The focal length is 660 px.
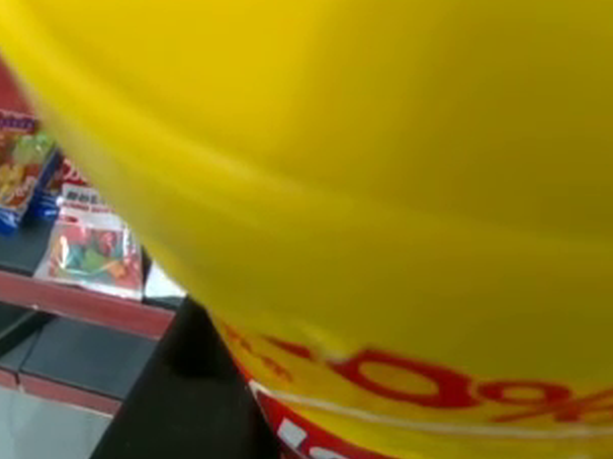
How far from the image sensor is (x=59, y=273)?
2.529 feet

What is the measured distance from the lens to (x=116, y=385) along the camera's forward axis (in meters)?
1.136

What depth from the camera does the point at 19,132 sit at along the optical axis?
0.836 m

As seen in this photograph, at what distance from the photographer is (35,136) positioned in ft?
2.730

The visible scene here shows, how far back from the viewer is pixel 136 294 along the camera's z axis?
0.749 metres

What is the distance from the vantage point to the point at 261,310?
0.050 meters

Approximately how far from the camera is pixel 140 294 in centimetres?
74.8
